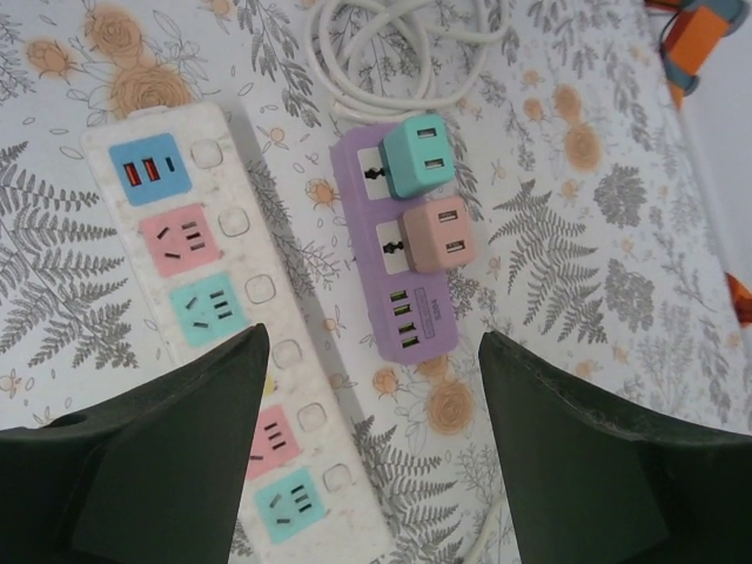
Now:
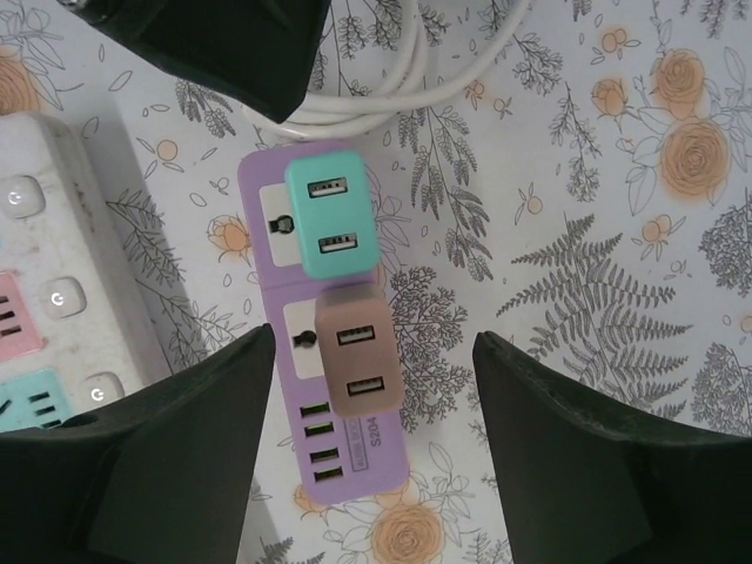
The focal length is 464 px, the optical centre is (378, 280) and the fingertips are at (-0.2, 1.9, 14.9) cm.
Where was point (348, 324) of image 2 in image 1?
[443, 209]
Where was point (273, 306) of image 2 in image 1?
[369, 226]
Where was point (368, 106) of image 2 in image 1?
[413, 104]
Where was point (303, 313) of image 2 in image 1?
[390, 229]
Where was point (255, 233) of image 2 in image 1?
[354, 181]
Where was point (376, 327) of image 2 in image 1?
[458, 211]
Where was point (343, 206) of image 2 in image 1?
[435, 143]
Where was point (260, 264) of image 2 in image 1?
[357, 202]
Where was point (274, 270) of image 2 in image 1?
[369, 203]
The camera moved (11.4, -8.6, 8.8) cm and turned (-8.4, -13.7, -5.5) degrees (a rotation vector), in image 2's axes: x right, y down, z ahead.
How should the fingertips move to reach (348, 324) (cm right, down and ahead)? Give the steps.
Match in image 1: (443, 209)
Lens distortion: small
Corrected for the turn = (443, 209) rotated by (8.4, 13.7, 5.5) degrees = (578, 143)
Shift in x = 578 - 348 = 230 px
Pixels from centre = 578 - 378 = 200 px
Depth = (focal length * move right - pixels from centre * move ahead) / shift = (464 * 11.4 - 200 * 8.8) / 230 = (5289.6 - 1760) / 230 = 3529.6 / 230 = 15.3 cm
Right of the camera = (x - centre x) * depth / focal length = (348 - 378) * 15.3 / 464 = -1.0 cm
Down from the camera = (y - centre y) * depth / focal length = (324 - 280) * 15.3 / 464 = 1.5 cm
Offset = (right, down, depth) - fingertips = (-1.0, 1.5, 15.3) - (-0.2, 1.9, 14.9) = (-0.8, -0.4, 0.4) cm
Between the fingers? maybe
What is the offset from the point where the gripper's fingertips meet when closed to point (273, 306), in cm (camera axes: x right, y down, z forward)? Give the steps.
Match in image 1: (369, 226)
Lens distortion: small
Corrected for the turn = (369, 226) rotated by (8.4, 13.7, 5.5) degrees = (492, 158)
Shift in x = 492 - 273 = 219 px
Pixels from centre = 492 - 378 = 114 px
Depth = (focal length * move right - pixels from centre * move ahead) / shift = (464 * 11.4 - 114 * 8.8) / 219 = (5289.6 - 1003.2) / 219 = 4286.4 / 219 = 19.6 cm
Right of the camera = (x - centre x) * depth / focal length = (273 - 378) * 19.6 / 464 = -4.4 cm
Down from the camera = (y - centre y) * depth / focal length = (306 - 280) * 19.6 / 464 = 1.1 cm
Offset = (right, down, depth) - fingertips = (-4.4, 1.1, 19.6) - (-0.2, 1.9, 14.9) = (-4.2, -0.8, 4.7) cm
Between the fingers? no
